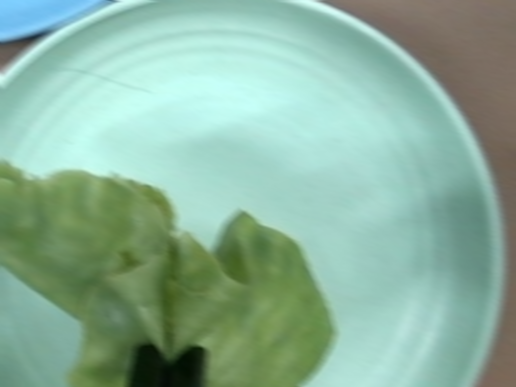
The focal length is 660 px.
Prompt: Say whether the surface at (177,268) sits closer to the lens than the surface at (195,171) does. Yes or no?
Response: yes

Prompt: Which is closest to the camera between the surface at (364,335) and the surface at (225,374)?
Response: surface at (225,374)

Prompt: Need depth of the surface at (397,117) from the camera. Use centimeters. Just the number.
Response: 22.1

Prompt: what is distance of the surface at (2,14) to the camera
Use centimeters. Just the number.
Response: 20.0

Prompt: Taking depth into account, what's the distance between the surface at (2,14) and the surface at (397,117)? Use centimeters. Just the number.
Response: 13.3

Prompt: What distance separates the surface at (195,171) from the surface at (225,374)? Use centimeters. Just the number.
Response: 8.5

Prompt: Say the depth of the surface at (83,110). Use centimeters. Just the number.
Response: 21.1

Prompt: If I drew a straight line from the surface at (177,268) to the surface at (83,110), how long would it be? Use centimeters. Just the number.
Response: 8.0

